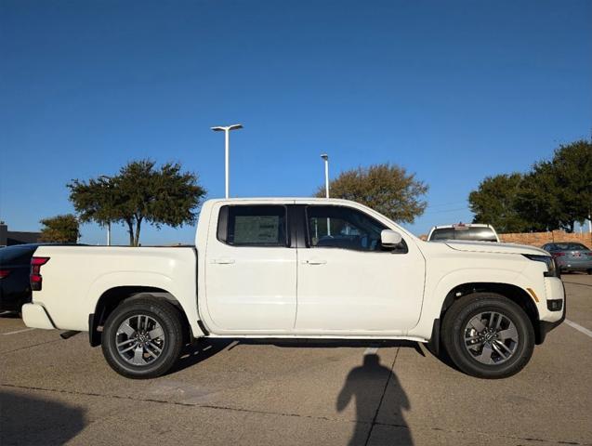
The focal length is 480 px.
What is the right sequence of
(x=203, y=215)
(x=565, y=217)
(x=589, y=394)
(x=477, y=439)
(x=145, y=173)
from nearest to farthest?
(x=477, y=439) < (x=589, y=394) < (x=203, y=215) < (x=145, y=173) < (x=565, y=217)

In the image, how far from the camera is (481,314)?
206 inches

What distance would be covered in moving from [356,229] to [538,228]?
136ft

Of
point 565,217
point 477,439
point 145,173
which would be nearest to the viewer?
point 477,439

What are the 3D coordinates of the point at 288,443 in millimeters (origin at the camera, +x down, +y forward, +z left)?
(1657, 3619, 56)

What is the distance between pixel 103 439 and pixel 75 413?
0.70 metres

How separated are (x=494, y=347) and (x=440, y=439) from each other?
74.0 inches

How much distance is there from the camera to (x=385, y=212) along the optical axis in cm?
3828

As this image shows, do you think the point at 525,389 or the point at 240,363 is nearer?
the point at 525,389

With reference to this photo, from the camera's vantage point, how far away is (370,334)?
5270 millimetres

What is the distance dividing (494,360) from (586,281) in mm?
14258

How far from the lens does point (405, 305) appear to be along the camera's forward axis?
5199 mm

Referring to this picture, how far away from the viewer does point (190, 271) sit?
5340 mm

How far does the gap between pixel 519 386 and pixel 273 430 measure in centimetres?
271

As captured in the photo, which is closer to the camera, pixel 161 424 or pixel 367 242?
pixel 161 424

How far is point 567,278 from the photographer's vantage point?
60.5 ft

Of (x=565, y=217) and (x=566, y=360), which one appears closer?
(x=566, y=360)

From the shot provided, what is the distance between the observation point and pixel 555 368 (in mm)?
5586

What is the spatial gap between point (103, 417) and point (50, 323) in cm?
182

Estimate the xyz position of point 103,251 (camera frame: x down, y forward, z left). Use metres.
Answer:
(0.32, 5.51, 2.20)

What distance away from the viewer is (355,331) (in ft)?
17.3

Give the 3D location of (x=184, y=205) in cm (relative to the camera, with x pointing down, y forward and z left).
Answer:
(-109, 3067, 710)

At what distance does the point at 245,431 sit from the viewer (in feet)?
12.7
